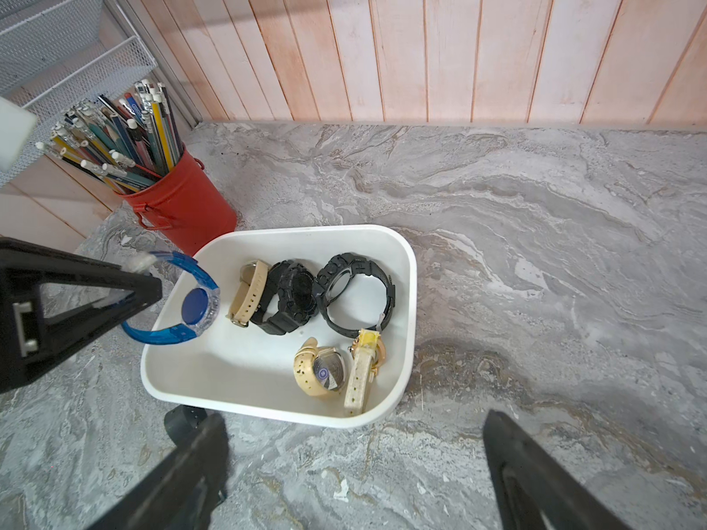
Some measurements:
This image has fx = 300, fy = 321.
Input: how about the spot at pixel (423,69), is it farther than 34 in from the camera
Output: No
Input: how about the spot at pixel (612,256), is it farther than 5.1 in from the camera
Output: Yes
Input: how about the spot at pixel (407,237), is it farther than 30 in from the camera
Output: No
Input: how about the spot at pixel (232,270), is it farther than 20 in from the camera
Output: No
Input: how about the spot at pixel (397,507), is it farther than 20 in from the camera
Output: No
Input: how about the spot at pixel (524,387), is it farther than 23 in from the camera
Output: No
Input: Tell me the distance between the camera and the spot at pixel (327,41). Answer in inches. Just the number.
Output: 18.0
